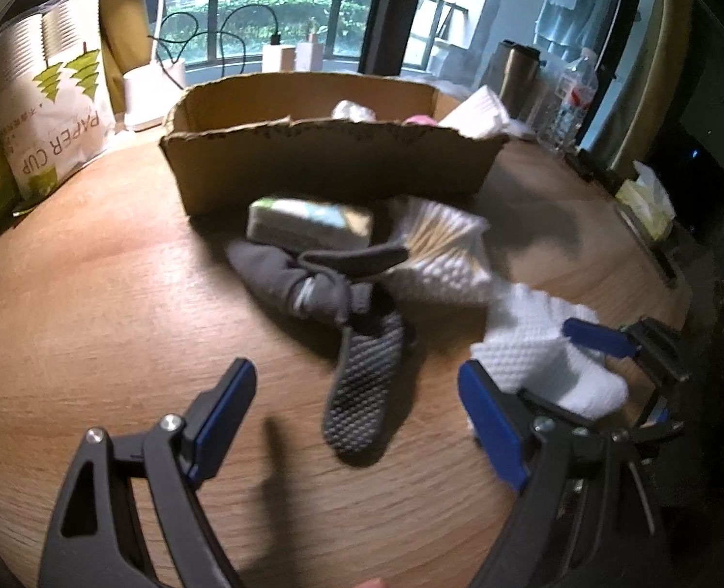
Input: Please tell me the depth of the point at [192, 257] as seen from the camera.
Output: 16.3 centimeters
Input: Find a grey sock and give the pixel.
Output: [361, 379]
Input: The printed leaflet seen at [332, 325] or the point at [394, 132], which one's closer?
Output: no printed leaflet in view
Input: Is the camera more than 20 centimeters away from the point at [505, 387]?
Output: no
